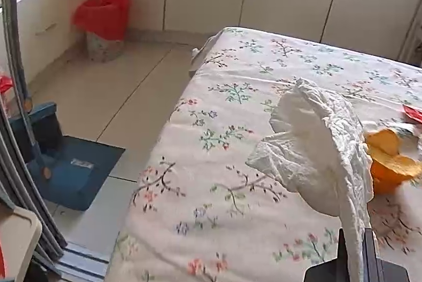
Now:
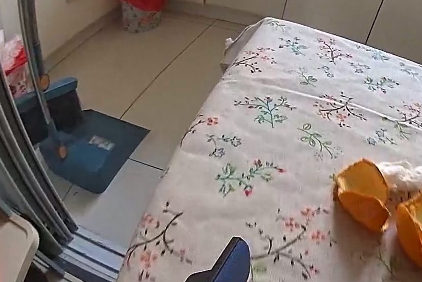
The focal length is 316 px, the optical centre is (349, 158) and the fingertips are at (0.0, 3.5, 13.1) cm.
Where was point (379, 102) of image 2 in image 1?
[327, 82]
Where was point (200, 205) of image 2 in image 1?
[189, 157]
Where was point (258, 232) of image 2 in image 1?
[236, 172]
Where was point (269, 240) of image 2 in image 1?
[245, 176]
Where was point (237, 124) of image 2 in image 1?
[212, 103]
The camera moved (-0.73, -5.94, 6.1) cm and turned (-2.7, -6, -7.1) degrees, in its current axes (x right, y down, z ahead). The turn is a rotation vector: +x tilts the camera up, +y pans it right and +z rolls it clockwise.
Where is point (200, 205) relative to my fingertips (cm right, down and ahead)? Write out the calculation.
Match in image 1: (189, 157)
Lens distortion: too large to triangulate
Depth ≈ 19.5 cm
Right of the camera ≈ -10.1 cm
Down from the camera ≈ 3.2 cm
Offset = (right, down, depth) - fingertips = (-10.1, 3.2, 19.5) - (0.0, 3.5, 13.1) = (-10.1, -0.3, 6.4) cm
Between the fingers? no
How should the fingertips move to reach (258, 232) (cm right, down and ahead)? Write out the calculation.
Match in image 1: (236, 172)
Lens distortion: small
Without the rotation = (236, 172) rotated by (2.7, 6, 7.1) degrees = (272, 145)
Parallax in y = 145 - 232 = -87 px
Pixels from centre = 145 - 158 = -13 px
Depth = (focal length × move down - pixels from centre × move ahead) / parallax = (316 × (-5.94) - (-13) × 6.1) / (-87) = (-1877.04 - (-79.3)) / (-87) = -1797.74 / (-87) = 20.7 cm
Right of the camera ≈ -6.3 cm
Down from the camera ≈ 5.1 cm
Offset = (right, down, depth) - fingertips = (-6.3, 5.1, 20.7) - (0.0, 3.5, 13.1) = (-6.3, 1.6, 7.6) cm
Between the fingers? no
